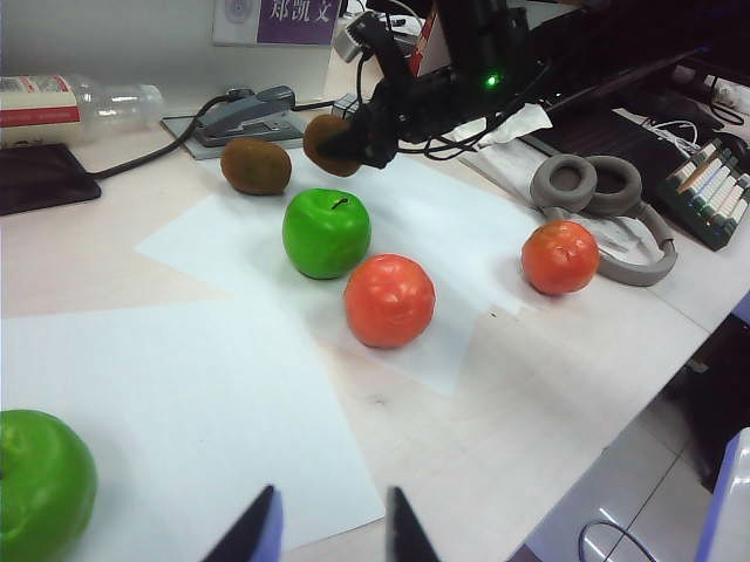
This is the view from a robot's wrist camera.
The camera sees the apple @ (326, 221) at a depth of 451 millimetres.
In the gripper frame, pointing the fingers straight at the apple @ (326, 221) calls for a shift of 44 millimetres to the left and 94 millimetres down.
